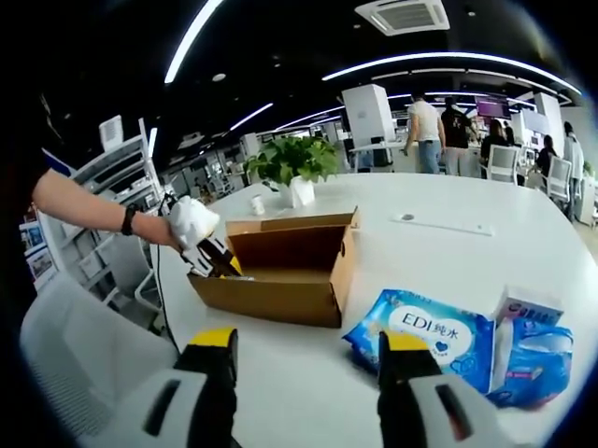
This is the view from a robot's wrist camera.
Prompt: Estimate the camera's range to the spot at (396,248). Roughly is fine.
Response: 0.4 meters

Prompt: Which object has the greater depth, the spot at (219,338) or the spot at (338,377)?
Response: the spot at (338,377)

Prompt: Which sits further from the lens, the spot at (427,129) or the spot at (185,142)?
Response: the spot at (185,142)

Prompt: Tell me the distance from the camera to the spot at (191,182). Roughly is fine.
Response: 4.9 meters

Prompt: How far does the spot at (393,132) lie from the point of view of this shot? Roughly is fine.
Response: 4.7 meters

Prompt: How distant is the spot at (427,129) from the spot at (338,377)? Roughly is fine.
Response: 2.6 meters

